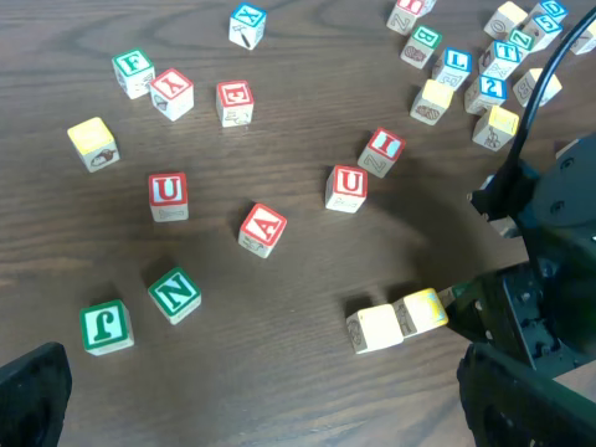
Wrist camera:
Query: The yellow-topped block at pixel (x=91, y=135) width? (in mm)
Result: 30
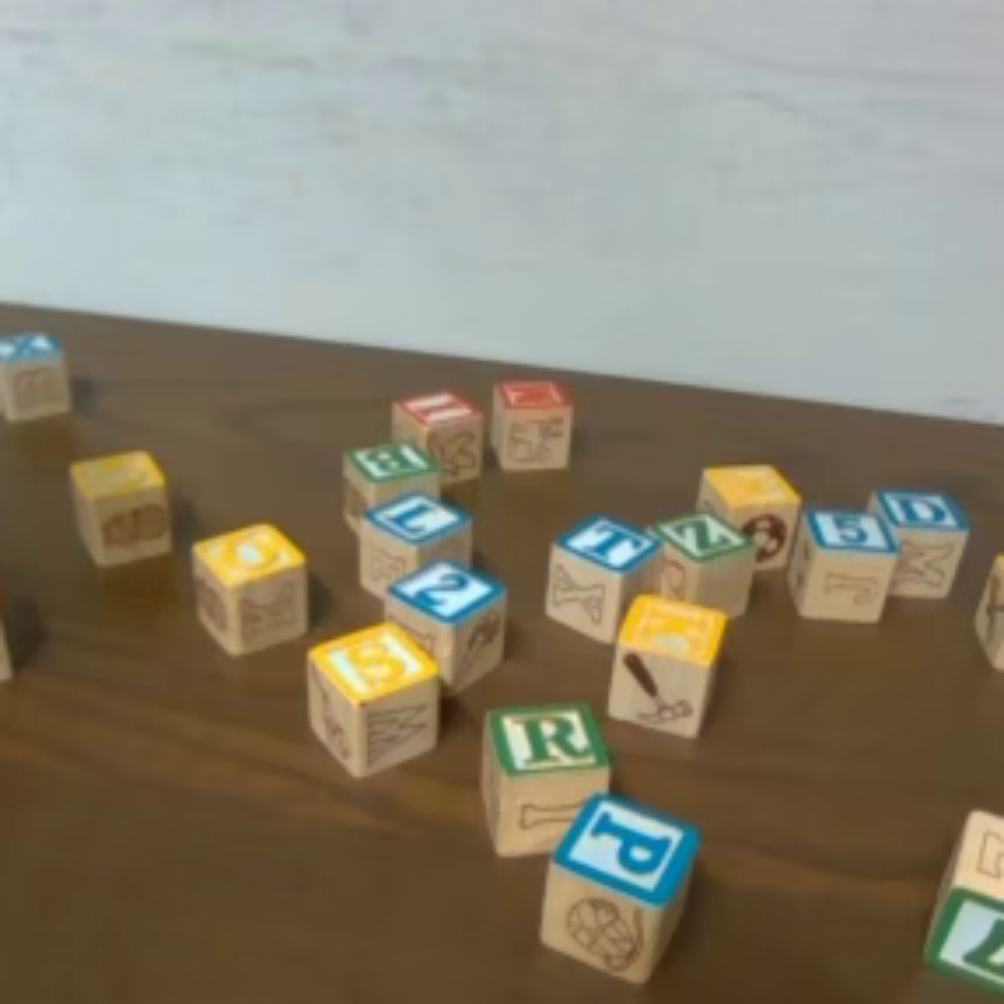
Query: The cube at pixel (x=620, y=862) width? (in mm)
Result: 32
